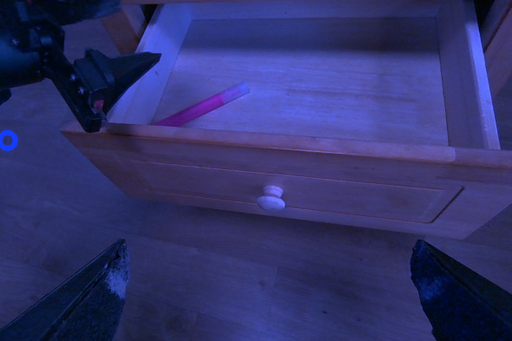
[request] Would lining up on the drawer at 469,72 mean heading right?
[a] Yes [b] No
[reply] a
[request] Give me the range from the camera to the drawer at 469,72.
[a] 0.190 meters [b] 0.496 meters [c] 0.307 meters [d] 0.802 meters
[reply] c
